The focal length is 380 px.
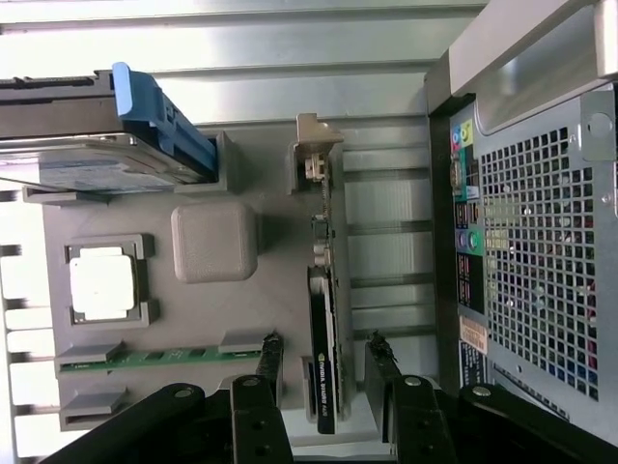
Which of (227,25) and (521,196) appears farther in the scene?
(227,25)

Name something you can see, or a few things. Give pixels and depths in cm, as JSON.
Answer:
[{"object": "upright gpu", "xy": [323, 301], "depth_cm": 20.3}]

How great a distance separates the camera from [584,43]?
139 mm

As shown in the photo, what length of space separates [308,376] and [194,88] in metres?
0.22

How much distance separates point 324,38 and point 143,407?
10.68 inches

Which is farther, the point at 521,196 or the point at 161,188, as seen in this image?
the point at 161,188

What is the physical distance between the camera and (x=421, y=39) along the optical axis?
28.0 cm

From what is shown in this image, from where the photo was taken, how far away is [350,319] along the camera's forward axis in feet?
0.93

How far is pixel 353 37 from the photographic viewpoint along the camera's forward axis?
0.917ft

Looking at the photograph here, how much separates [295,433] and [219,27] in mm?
309

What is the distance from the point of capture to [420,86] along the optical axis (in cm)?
28.2

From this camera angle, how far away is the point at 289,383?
282 mm

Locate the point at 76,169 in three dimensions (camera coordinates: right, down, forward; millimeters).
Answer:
(-104, -30, 170)

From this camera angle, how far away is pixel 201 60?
0.28 m

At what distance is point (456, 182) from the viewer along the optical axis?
25.5 cm

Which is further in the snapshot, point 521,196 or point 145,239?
point 145,239

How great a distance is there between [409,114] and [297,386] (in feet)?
0.72

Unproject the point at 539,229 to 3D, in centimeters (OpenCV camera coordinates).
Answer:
(10.8, -0.3, 17.6)
